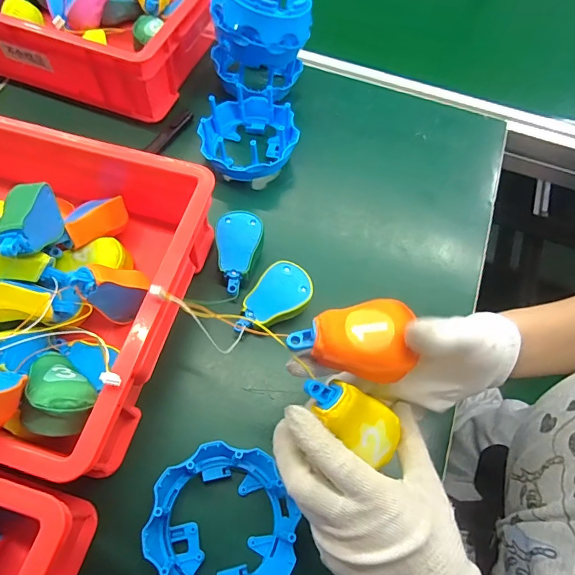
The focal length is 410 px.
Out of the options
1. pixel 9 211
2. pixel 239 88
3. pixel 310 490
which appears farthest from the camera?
pixel 239 88

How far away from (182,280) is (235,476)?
166 mm

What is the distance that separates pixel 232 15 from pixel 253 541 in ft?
1.563

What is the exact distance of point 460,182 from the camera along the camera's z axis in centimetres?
56.1

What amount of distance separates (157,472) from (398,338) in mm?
227

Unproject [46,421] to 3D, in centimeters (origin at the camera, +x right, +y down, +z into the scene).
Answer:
(-16.1, 8.9, 26.2)

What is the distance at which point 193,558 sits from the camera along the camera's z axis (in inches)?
11.33

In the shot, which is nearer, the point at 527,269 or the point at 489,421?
the point at 489,421

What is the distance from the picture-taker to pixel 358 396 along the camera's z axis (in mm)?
247

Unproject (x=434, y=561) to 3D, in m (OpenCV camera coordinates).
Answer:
(0.082, 0.155, 0.231)

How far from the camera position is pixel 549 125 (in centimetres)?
56.8

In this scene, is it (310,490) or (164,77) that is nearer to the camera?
(310,490)

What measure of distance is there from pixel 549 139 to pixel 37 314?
617 mm

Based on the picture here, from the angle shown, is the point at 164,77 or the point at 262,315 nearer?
the point at 262,315

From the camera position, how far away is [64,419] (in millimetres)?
266

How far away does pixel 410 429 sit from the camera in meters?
0.274

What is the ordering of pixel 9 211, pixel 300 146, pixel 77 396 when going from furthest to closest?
pixel 300 146 > pixel 9 211 > pixel 77 396

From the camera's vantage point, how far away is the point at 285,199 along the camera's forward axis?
0.472 metres

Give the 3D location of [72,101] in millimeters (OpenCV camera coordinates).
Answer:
(-262, -223, 496)

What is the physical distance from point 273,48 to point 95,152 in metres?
0.213

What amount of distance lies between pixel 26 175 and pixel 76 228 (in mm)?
109

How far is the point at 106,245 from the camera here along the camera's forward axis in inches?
14.59

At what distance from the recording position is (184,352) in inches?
14.32
